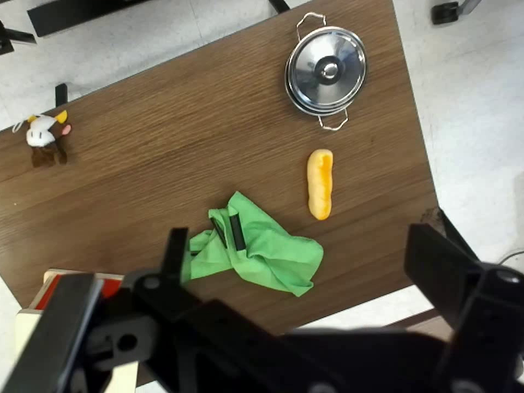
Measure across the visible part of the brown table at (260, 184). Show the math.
True span ≈ 61.8 cm
Edge pixels: (9, 288), (418, 119)
Apparent span = √((418 − 9)² + (288 − 119)²) = 443 px
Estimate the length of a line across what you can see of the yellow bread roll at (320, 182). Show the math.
True span ≈ 9.8 cm
Edge pixels: (320, 149), (320, 220)
Apparent span = 220 − 149 = 71 px
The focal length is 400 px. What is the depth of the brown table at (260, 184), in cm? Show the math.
Distance = focal length × true span / apparent span = 400 × 61.8 / 443 = 55.8 cm
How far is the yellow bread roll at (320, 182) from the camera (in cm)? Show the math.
Distance = focal length × true span / apparent span = 400 × 9.8 / 71 = 55.2 cm
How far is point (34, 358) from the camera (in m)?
0.087
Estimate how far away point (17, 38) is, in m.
0.539
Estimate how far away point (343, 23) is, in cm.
48.3
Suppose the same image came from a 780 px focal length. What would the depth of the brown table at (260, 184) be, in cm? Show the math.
Distance = focal length × true span / apparent span = 780 × 61.8 / 443 = 108.8 cm
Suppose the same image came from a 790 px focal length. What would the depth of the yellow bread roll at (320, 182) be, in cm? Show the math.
Distance = focal length × true span / apparent span = 790 × 9.8 / 71 = 109.0 cm
